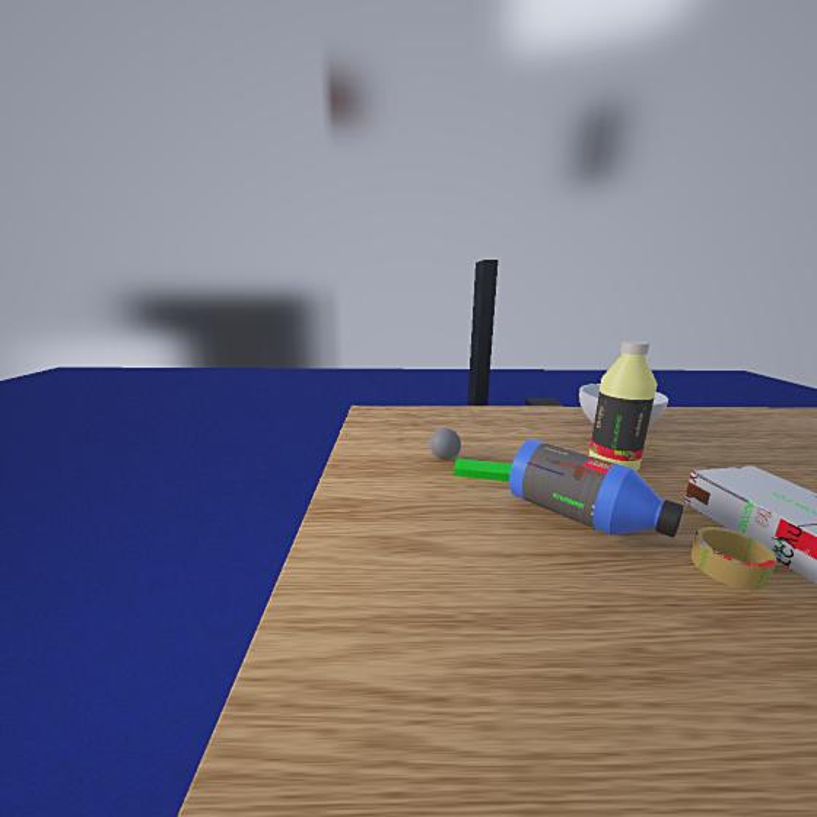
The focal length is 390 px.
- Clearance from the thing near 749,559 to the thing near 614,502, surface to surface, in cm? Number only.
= 1.3
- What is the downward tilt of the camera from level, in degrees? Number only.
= 18
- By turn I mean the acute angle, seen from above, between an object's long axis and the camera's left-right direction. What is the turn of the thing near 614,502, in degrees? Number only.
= 44
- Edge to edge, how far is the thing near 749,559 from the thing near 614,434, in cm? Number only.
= 15.2
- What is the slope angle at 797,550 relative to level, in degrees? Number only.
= 90
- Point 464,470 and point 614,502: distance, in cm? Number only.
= 17.8
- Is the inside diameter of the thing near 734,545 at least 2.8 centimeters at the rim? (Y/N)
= Y
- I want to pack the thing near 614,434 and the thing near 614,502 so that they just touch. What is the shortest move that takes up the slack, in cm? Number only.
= 10.5
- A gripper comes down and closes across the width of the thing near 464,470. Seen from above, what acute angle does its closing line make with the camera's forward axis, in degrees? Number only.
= 12
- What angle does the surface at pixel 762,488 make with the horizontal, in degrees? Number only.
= 0
